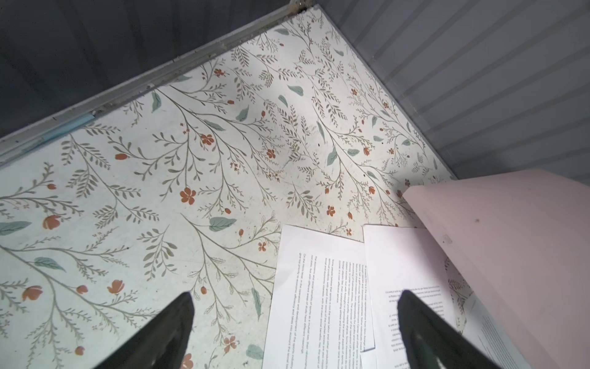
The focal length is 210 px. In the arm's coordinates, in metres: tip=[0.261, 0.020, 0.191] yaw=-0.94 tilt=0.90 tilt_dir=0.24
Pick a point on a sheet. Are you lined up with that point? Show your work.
Sheet: at (320, 324)
Where the gripper would land if lowered straight down: (228, 280)
Offset right in the image ≈ 0.126 m
Offset up in the image ≈ -0.056 m
Image right, in the arm's axes = (cos(yaw), sin(yaw)) = (cos(-0.94), sin(-0.94)) = (0.590, -0.808)
Image up, in the arm's axes = (-sin(yaw), cos(yaw)) = (0.808, 0.590)
Move = offset right × image right + offset up × image up = 0.126 × (0.590, -0.808) + (-0.056) × (0.808, 0.590) = (0.029, -0.135) m
New position = tip + move = (0.261, 0.020) + (0.029, -0.135) = (0.290, -0.115) m
Distance to move = √(0.029² + (-0.135)²) = 0.138 m
Lined up (within 0.02 m)? 0.138 ≥ 0.02, so no
